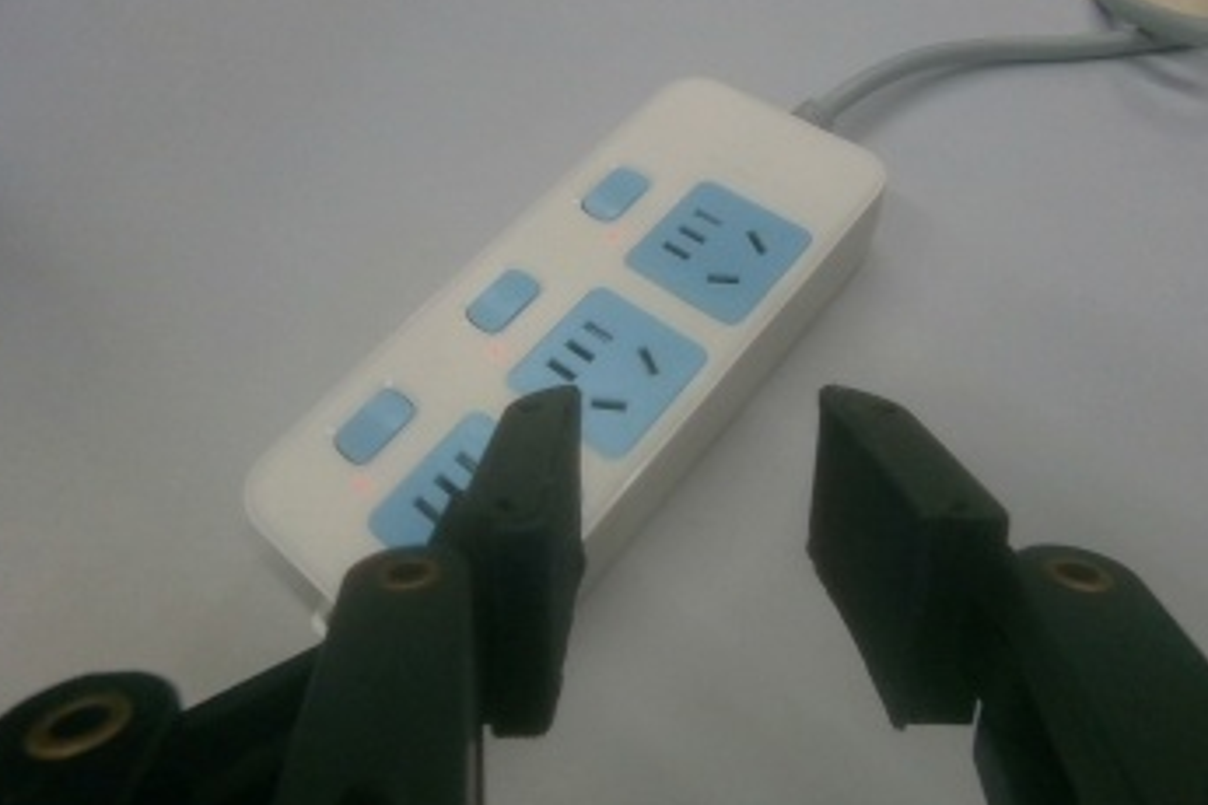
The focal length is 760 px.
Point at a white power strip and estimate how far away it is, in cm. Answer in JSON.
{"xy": [646, 292], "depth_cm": 18.0}
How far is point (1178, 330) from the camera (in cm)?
19.7
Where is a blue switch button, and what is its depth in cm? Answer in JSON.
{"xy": [390, 411], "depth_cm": 17.0}
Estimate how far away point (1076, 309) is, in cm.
20.3
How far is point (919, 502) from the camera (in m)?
0.07
